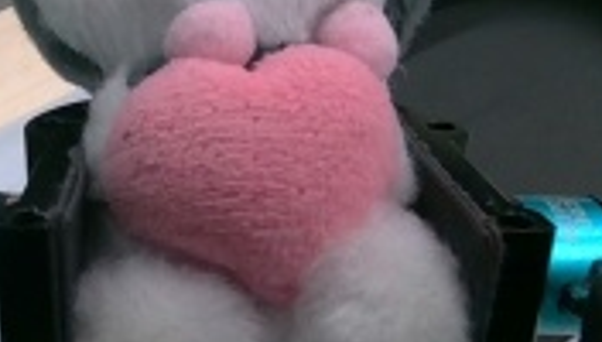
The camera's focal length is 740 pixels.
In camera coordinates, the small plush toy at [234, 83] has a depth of 0.061 metres.
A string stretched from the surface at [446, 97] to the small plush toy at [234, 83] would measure 0.299 metres.
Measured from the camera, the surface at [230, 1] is 0.066 metres away.
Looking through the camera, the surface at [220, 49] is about 0.064 metres away.
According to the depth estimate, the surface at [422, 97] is 0.350 metres from the camera.
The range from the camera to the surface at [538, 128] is 0.349 metres.
